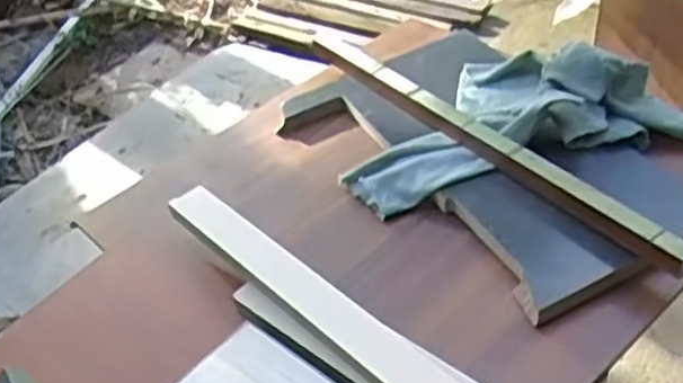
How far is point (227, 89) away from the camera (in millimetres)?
2081

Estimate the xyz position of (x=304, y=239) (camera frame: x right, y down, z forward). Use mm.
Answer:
(-30, 39, 662)

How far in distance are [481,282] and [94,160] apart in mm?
1443

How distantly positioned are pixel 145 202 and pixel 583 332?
1.340ft

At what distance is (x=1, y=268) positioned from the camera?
5.463 ft

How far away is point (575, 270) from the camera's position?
0.645 m

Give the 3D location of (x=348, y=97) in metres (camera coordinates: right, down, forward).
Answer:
(0.008, -0.099, 0.846)

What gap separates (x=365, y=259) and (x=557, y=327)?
163 millimetres

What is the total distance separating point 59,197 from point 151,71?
0.661 metres

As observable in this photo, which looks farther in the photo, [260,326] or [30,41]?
[30,41]

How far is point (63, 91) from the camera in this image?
2365 millimetres

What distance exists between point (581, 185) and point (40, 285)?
1253mm

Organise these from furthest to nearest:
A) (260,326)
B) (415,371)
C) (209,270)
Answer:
(209,270), (260,326), (415,371)

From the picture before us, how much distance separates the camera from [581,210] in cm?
63.1

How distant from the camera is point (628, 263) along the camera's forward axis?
1.979 feet

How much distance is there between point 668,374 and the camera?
48.72 inches

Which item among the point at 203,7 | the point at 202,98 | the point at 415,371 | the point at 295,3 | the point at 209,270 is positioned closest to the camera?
the point at 415,371

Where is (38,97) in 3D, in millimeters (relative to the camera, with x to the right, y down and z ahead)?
(-872, -271, 2346)

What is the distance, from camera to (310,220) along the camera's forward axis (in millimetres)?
692

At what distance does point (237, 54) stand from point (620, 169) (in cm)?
167.4

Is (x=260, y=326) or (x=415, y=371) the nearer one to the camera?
(x=415, y=371)

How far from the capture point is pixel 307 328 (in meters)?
0.576

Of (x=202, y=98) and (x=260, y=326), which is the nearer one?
(x=260, y=326)
